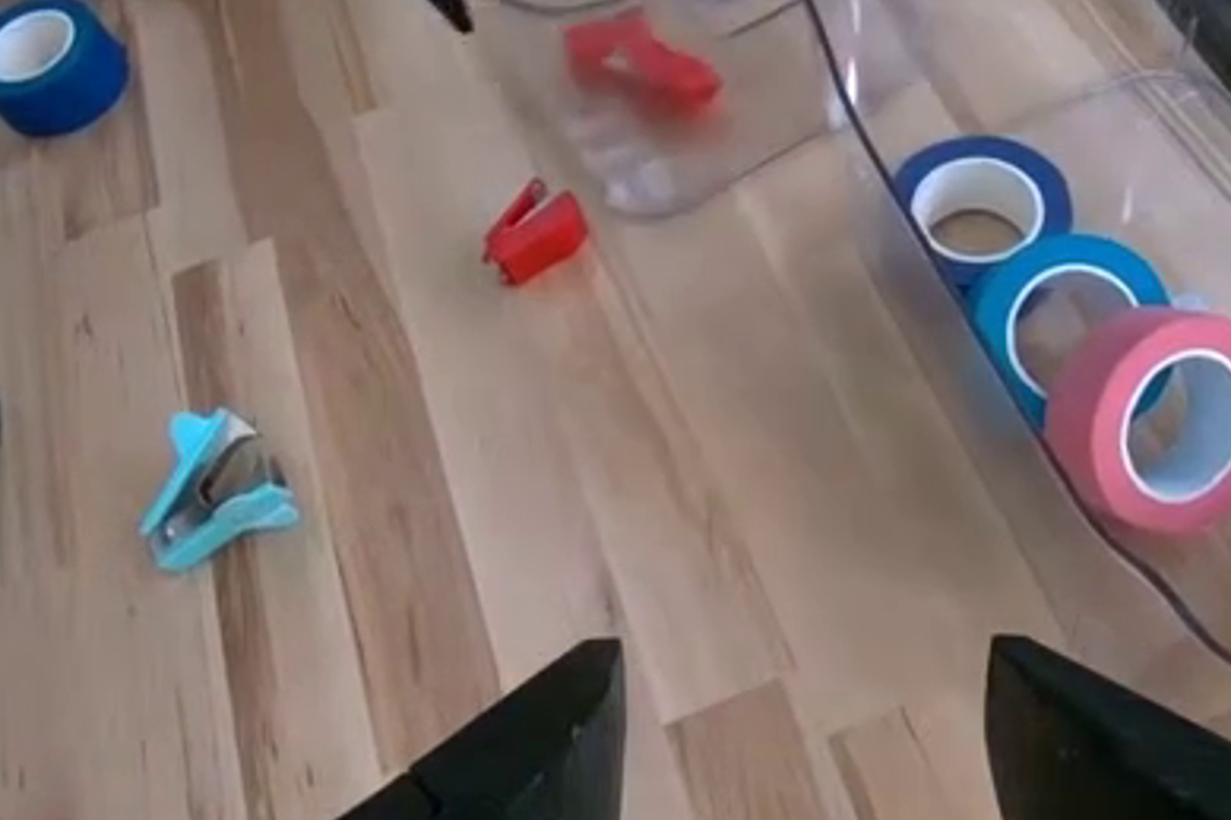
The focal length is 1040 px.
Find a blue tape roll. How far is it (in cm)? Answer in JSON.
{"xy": [45, 58], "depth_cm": 46.5}
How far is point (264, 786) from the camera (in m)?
0.324
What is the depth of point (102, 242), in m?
0.434
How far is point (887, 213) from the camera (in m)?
0.382
